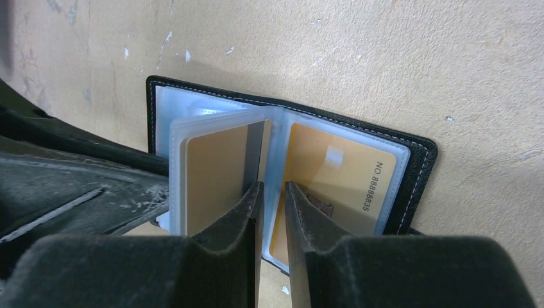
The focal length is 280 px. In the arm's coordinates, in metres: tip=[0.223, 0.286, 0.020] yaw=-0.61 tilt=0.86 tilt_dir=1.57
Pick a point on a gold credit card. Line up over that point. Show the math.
Gold credit card: pixel (339, 169)
Where the gripper would land: (280, 184)
Gap right in the picture ≈ 0.032 m
Gap up in the picture ≈ 0.013 m
Picture right, in the arm's axes = (cos(yaw), sin(yaw)) = (cos(-0.61), sin(-0.61)) = (0.820, -0.573)
Picture up, in the arm's axes = (-sin(yaw), cos(yaw)) = (0.573, 0.820)
Move = gap right × picture right + gap up × picture up = 0.032 × (0.820, -0.573) + 0.013 × (0.573, 0.820) = (0.034, -0.008) m
Goal = tip + move = (0.223, 0.286) + (0.034, -0.008) = (0.257, 0.278) m
Length of the move = √(0.034² + (-0.008)²) = 0.035 m
Lined up already (within 0.02 m)? 0.035 ≥ 0.02, so no
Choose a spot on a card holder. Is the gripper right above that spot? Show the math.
Card holder: pixel (250, 138)
Where the gripper would land: (280, 184)
Gap right in the picture ≈ -0.005 m
Gap up in the picture ≈ 0.028 m
Picture right, in the arm's axes = (cos(yaw), sin(yaw)) = (cos(-0.61), sin(-0.61)) = (0.820, -0.573)
Picture up, in the arm's axes = (-sin(yaw), cos(yaw)) = (0.573, 0.820)
Move = gap right × picture right + gap up × picture up = -0.005 × (0.820, -0.573) + 0.028 × (0.573, 0.820) = (0.012, 0.026) m
Goal = tip + move = (0.223, 0.286) + (0.012, 0.026) = (0.235, 0.312) m
Length of the move = √(0.012² + 0.026²) = 0.029 m
Lined up (within 0.02 m)? 0.029 ≥ 0.02, so no
